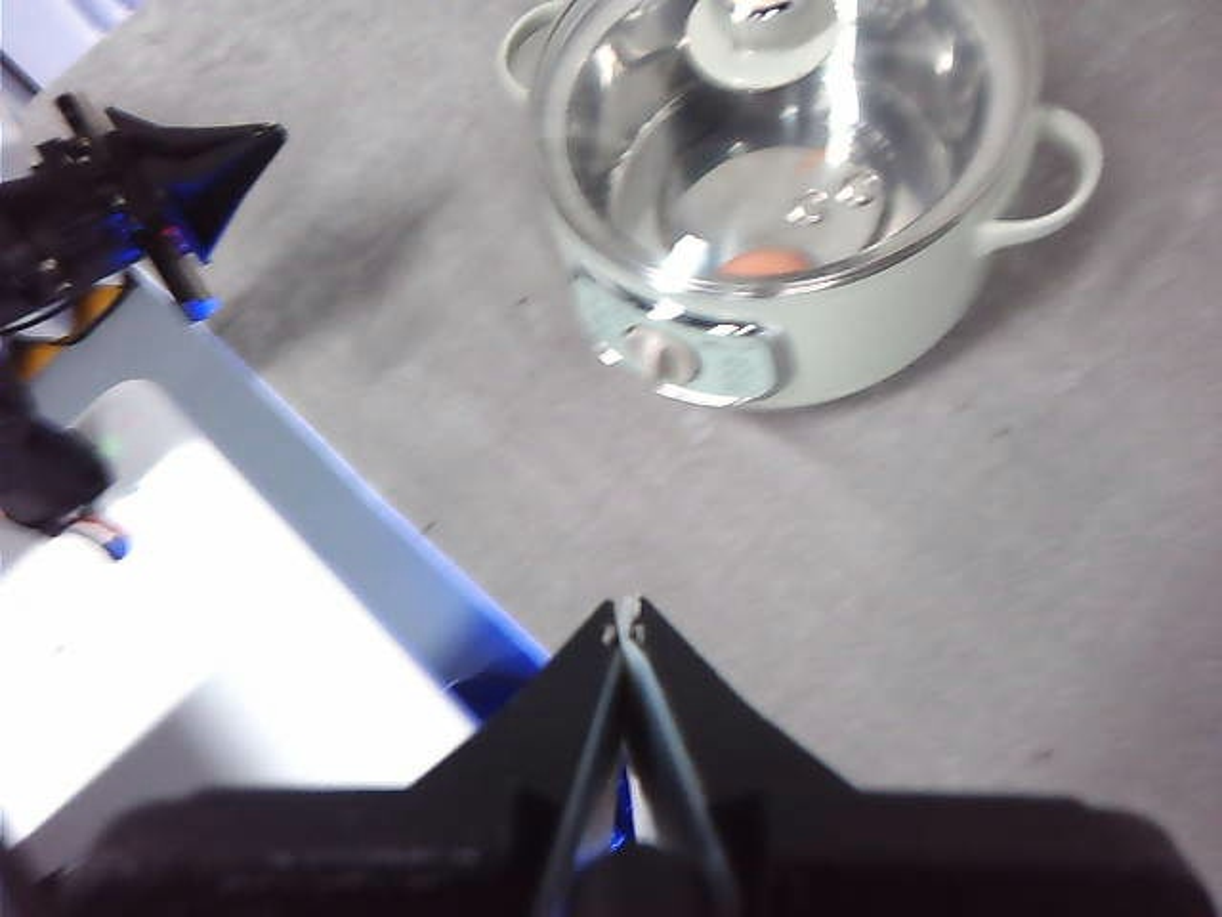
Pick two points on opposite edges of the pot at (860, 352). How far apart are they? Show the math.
True size: about 24.2 cm
Edge pixels: (552, 205), (1085, 205)
Apparent size = 1085 - 552 = 533 px
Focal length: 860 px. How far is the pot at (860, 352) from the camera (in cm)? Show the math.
Distance from the camera = focal length * true size / apparent size = 860 * 24.2 / 533 = 39.0 cm
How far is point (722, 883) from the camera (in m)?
0.07
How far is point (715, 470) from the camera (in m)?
0.49
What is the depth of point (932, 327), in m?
0.45
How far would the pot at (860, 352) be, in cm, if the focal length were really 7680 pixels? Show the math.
Distance from the camera = focal length * true size / apparent size = 7680 * 24.2 / 533 = 348.7 cm
